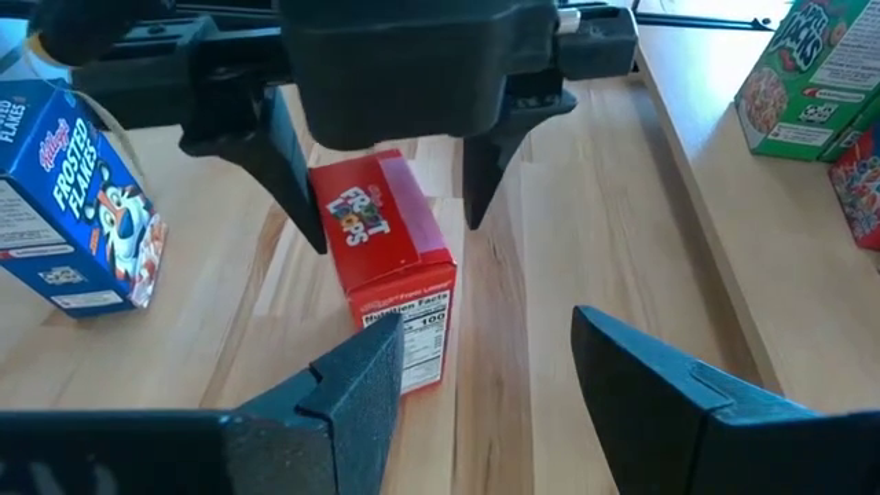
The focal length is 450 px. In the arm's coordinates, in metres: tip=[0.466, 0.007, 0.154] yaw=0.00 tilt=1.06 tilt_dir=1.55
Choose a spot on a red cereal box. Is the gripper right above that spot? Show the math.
Red cereal box: pixel (854, 172)
Where the gripper would land: (456, 477)
Error right in the picture: about 0.256 m
Error up in the picture: about 0.168 m
Picture right, in the arm's axes = (cos(yaw), sin(yaw)) = (cos(0.00), sin(0.00)) = (1.000, 0.000)
Picture up, in the arm's axes = (-sin(yaw), cos(yaw)) = (0.000, 1.000)
Move = error right * picture right + error up * picture up = 0.256 * (1.000, 0.000) + 0.168 * (0.000, 1.000) = (0.256, 0.168) m
Target = tip + move = (0.466, 0.007) + (0.256, 0.168) = (0.722, 0.175) m
Distance to move = sqrt(0.256^2 + 0.168^2) = 0.306 m
Lined up (within 0.02 m)? 0.306 >= 0.02, so no
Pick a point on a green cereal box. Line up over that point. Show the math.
Green cereal box: pixel (811, 83)
Where the gripper would land: (456, 477)
Error right in the picture: about 0.219 m
Error up in the picture: about 0.204 m
Picture right, in the arm's axes = (cos(yaw), sin(yaw)) = (cos(0.00), sin(0.00)) = (1.000, 0.000)
Picture up, in the arm's axes = (-sin(yaw), cos(yaw)) = (0.000, 1.000)
Move = error right * picture right + error up * picture up = 0.219 * (1.000, 0.000) + 0.204 * (0.000, 1.000) = (0.219, 0.204) m
Target = tip + move = (0.466, 0.007) + (0.219, 0.204) = (0.685, 0.211) m
Distance to move = sqrt(0.219^2 + 0.204^2) = 0.299 m
Already lined up (within 0.02 m)? 0.299 >= 0.02, so no
